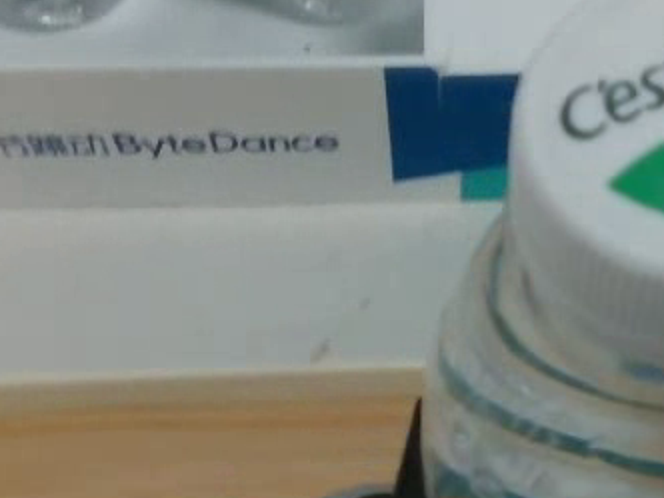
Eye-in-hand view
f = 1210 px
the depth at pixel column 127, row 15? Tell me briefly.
The depth is 19.0 in.

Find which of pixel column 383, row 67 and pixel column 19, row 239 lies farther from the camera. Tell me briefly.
Pixel column 19, row 239, I'd say.

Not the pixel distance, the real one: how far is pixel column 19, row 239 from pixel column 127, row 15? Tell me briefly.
Approximately 4.0 in.

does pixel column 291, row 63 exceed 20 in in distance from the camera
nope

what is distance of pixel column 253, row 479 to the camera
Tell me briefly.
I'd estimate 15.1 in.

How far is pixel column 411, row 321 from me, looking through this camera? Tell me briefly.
I'd estimate 16.3 in.

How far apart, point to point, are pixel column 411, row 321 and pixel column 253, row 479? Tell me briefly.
Roughly 3.1 in.

